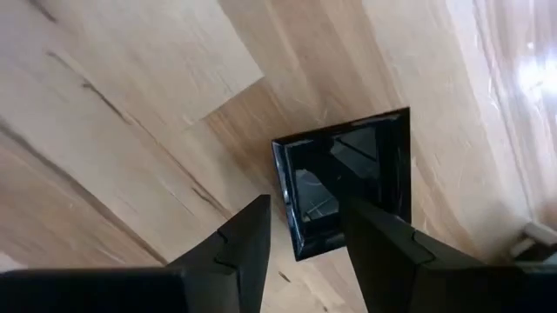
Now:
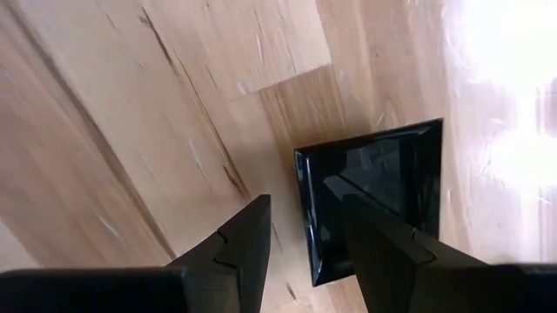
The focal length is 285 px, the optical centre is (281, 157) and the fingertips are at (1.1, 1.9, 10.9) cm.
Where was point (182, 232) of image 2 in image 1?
[172, 247]
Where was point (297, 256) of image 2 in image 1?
[281, 244]
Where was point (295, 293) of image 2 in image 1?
[288, 277]
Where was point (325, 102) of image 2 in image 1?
[267, 110]
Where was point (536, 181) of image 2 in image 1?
[504, 131]
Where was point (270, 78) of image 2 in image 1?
[211, 105]
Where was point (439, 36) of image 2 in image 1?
[365, 22]
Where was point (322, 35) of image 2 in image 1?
[248, 54]
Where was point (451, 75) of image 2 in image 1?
[387, 54]
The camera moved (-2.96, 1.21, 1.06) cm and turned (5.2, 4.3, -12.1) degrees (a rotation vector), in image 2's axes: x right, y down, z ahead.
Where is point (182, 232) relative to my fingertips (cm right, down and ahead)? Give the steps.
Same point in image 1: (172, 247)
Lens distortion: small
Corrected for the turn = (172, 247) rotated by (-5.2, -4.3, 12.1) degrees = (122, 251)
Parallax in x = 122 - 182 = -60 px
Pixels from centre = 122 - 281 = -159 px
Depth = (focal length · move right - pixels from centre · move ahead) / parallax = (285 · (-2.96) - (-159) · 1.06) / (-60) = (-843.6 - (-168.54)) / (-60) = -675.06 / (-60) = 11.3 cm
Right of the camera = (x - centre x) · depth / focal length = (182 - 281) · 11.3 / 285 = -3.9 cm
Down from the camera = (y - centre y) · depth / focal length = (232 - 157) · 11.3 / 285 = 3.0 cm
From the fingertips = (right, down, depth) - fingertips = (-3.9, 3.0, 11.3) - (1.1, 1.9, 10.9) = (-5.0, 1.1, 0.4) cm
If I closed now, would that point be between the fingertips? maybe
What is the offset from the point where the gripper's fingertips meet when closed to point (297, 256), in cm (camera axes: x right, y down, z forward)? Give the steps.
Same point in image 1: (281, 244)
Lens distortion: small
Corrected for the turn = (281, 244) rotated by (-5.2, -4.3, 12.1) degrees = (238, 269)
Parallax in x = 238 - 297 = -59 px
Pixels from centre = 238 - 281 = -43 px
Depth = (focal length · move right - pixels from centre · move ahead) / parallax = (285 · (-2.96) - (-43) · 1.06) / (-59) = (-843.6 - (-45.58)) / (-59) = -798.02 / (-59) = 13.5 cm
Right of the camera = (x - centre x) · depth / focal length = (297 - 281) · 13.5 / 285 = 0.8 cm
Down from the camera = (y - centre y) · depth / focal length = (256 - 157) · 13.5 / 285 = 4.7 cm
From the fingertips = (right, down, depth) - fingertips = (0.8, 4.7, 13.5) - (1.1, 1.9, 10.9) = (-0.3, 2.8, 2.6) cm
If I closed now, would that point be between the fingertips? no
